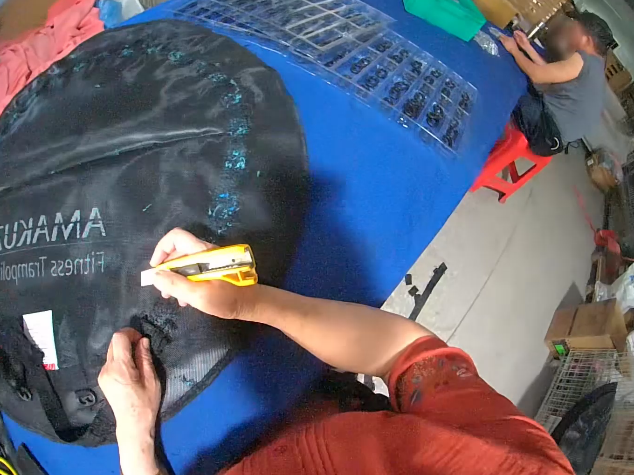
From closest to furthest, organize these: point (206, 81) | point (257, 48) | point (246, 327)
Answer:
point (246, 327) → point (206, 81) → point (257, 48)

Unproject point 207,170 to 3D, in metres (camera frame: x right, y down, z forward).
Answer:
(-0.170, -0.105, 0.411)

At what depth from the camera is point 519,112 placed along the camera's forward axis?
3.166 feet

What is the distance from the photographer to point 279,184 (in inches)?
16.69

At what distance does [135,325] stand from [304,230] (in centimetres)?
28.4

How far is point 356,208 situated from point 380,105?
0.25 m

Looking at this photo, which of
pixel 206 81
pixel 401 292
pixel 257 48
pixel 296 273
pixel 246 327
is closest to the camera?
pixel 246 327

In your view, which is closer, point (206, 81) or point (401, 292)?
point (206, 81)

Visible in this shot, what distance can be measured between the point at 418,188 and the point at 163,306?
475 mm

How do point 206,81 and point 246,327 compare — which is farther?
point 206,81

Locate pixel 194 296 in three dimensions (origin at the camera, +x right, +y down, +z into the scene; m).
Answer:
(-0.128, 0.060, 0.272)

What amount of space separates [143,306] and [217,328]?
0.367 ft

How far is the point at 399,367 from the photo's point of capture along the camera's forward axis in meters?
0.30

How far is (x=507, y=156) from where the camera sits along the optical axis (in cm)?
132.5

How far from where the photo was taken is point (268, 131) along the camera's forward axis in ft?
1.48

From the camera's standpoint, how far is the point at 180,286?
271 millimetres

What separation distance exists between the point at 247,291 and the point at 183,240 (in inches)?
3.75

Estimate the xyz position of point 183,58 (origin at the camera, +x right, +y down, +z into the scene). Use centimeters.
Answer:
(-28.9, -38.8, 47.6)

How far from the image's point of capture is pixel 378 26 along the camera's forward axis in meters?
0.59

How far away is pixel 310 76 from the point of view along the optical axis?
0.54 meters

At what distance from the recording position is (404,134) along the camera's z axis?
53.4 cm

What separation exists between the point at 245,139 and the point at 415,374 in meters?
0.42

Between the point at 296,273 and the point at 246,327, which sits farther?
the point at 296,273
